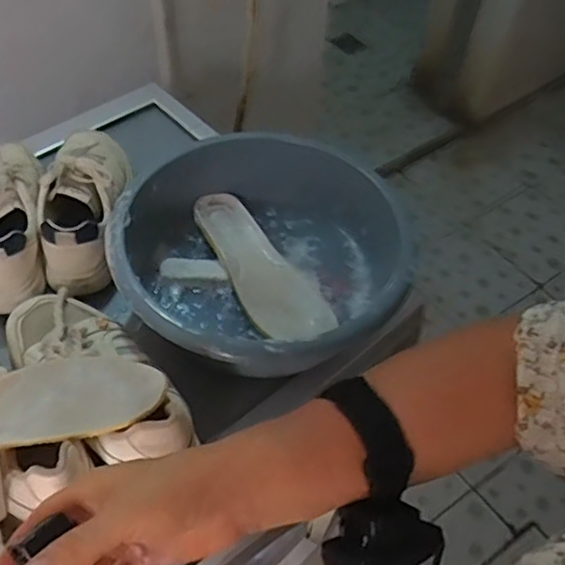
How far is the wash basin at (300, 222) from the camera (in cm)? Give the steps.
Edge pixels: (106, 255), (416, 255)
Real size: about 32.9 cm
Size in the image = 416 - 106 = 310 px
Focal length: about 600 px
Depth = focal length * real size / size in the image = 600 * 32.9 / 310 = 63.7 cm
